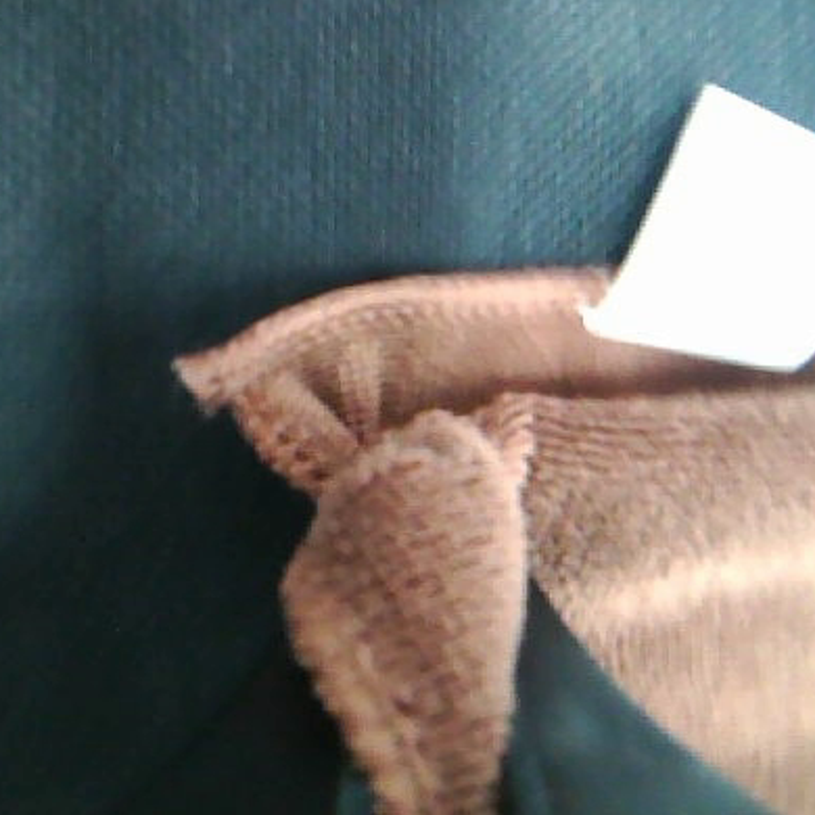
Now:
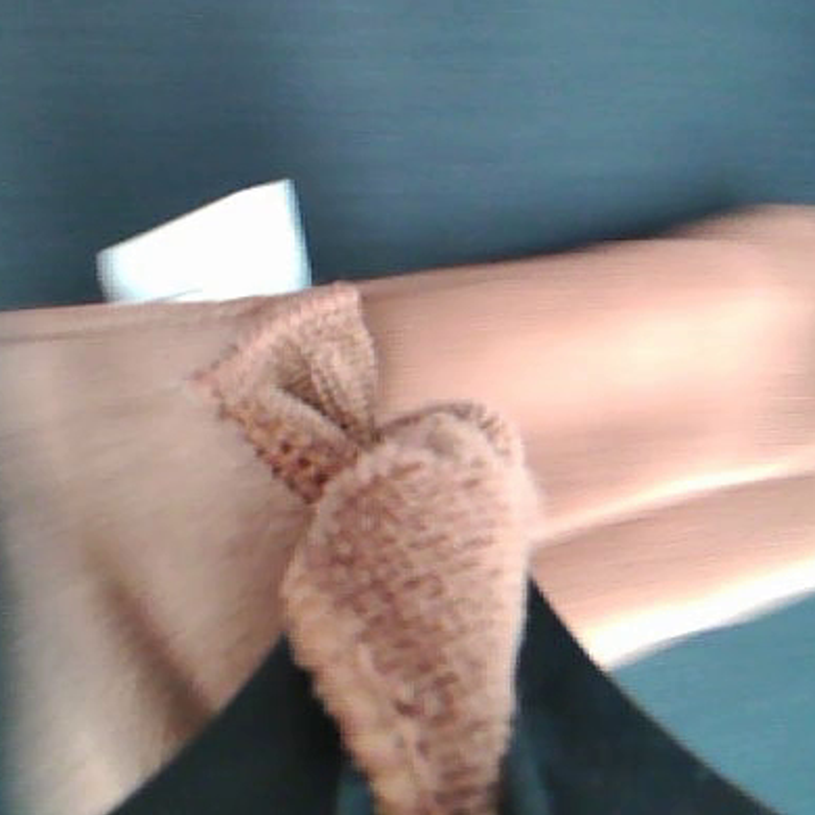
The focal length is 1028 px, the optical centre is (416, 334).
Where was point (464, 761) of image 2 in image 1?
moved
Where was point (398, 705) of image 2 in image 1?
moved
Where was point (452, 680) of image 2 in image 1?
moved
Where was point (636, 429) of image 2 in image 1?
out of view
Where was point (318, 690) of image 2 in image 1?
on the gripper
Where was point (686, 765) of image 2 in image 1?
on the gripper
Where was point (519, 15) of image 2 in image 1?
out of view
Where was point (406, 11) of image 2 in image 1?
out of view
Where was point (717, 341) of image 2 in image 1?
out of view
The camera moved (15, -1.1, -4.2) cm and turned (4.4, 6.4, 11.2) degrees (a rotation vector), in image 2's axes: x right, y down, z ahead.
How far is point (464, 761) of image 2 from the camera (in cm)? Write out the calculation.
In image 1: it moved, so can't triangulate
Depth: about 7.4 cm
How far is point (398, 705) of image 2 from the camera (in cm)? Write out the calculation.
In image 1: it moved, so can't triangulate
Depth: about 7.6 cm
